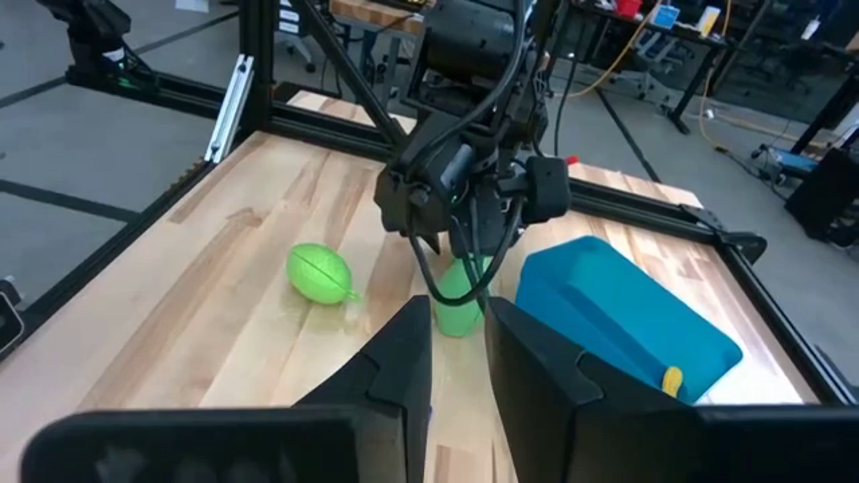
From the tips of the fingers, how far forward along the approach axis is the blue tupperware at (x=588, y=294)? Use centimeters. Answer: About 36.2 cm.
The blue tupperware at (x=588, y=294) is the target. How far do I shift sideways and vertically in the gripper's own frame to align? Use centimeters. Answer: It's 17.8 cm to the right and 18.1 cm down.
